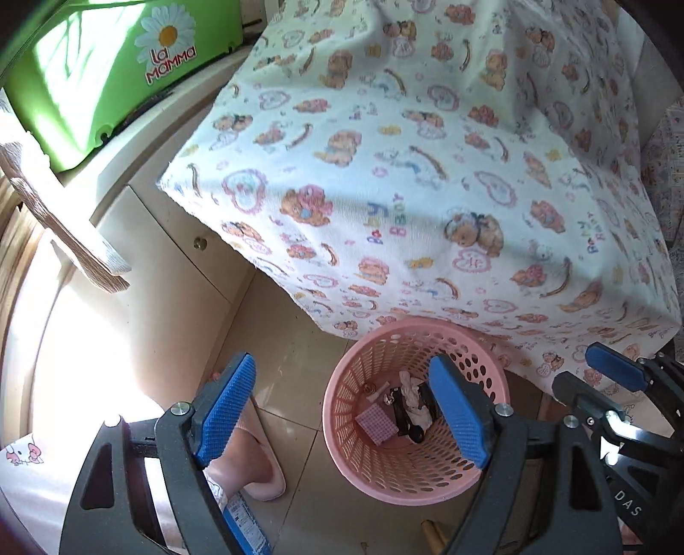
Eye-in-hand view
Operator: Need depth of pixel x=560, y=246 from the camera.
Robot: 0.126 m
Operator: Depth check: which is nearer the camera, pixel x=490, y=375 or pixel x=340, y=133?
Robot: pixel x=340, y=133
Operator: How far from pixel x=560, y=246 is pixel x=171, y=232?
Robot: 0.409 m
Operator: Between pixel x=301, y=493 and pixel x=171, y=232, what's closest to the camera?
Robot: pixel x=171, y=232
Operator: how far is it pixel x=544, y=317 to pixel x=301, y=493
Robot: 0.510 m
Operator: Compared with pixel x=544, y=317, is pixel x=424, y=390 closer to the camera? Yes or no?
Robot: no
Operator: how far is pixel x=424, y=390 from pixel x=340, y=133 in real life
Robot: 0.473 m
